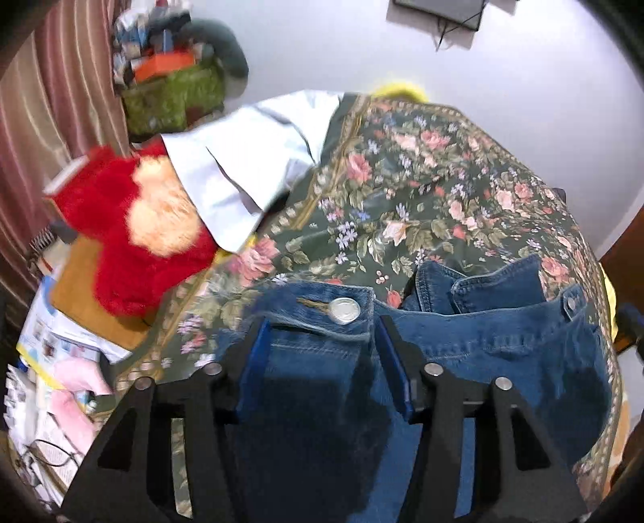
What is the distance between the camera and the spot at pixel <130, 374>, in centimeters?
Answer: 17.3 centimeters
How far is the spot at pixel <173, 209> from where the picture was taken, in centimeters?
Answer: 26.2 centimeters
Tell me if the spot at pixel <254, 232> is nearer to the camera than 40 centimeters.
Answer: yes
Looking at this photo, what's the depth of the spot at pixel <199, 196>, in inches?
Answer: 11.4 inches
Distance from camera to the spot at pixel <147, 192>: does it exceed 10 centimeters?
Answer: yes
